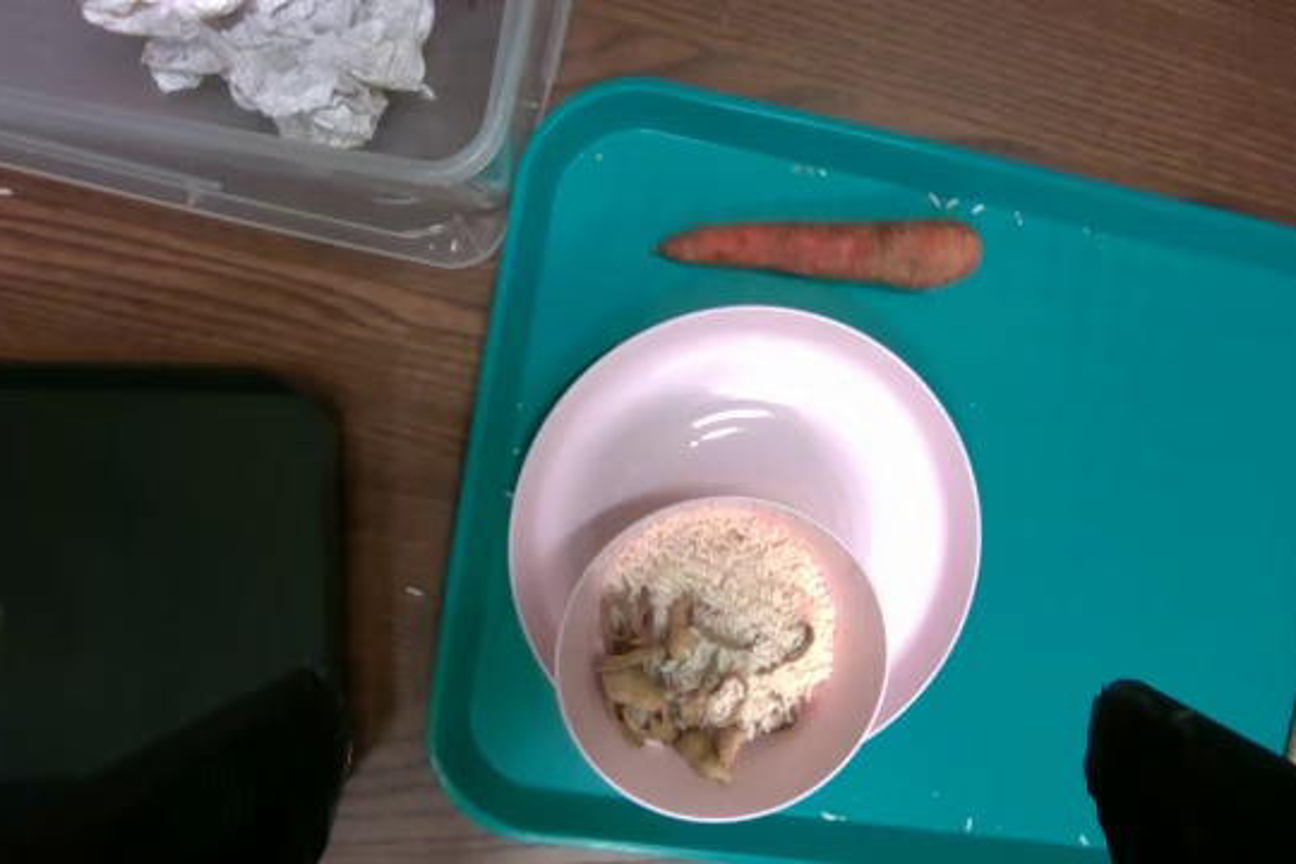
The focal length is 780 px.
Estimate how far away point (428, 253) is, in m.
0.299
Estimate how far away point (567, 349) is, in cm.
30.7
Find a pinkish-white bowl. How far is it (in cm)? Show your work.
Position in the image: (790, 764)
Edge pixels: (555, 660), (886, 660)
Span in pixels = 886 - 555 = 331 px
Actual span ≈ 12.6 cm
Distance = focal length · actual span / span in pixels = 780 · 12.6 / 331 = 29.7 cm
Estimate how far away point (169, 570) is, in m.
0.291
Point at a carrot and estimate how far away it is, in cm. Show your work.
Position in the image: (922, 253)
Edge pixels: (663, 255), (980, 255)
Span in pixels = 980 - 663 = 317 px
Actual span ≈ 12.3 cm
Distance = focal length · actual span / span in pixels = 780 · 12.3 / 317 = 30.3 cm
